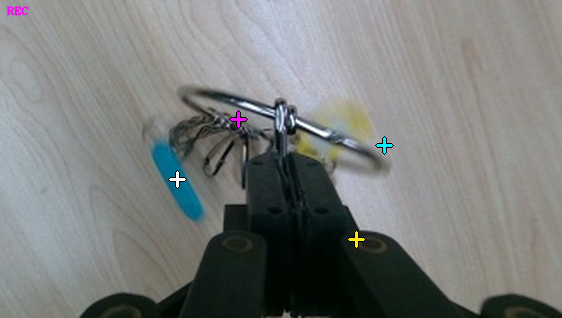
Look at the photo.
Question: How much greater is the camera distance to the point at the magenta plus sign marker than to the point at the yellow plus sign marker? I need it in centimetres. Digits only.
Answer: 13.0

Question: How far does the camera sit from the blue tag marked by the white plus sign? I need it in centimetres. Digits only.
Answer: 20.4

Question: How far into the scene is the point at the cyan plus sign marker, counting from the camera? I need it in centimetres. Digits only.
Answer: 21.9

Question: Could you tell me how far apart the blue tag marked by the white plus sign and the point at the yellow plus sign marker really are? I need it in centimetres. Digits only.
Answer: 14.8

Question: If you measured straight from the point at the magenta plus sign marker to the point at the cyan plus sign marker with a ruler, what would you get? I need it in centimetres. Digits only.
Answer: 8.5

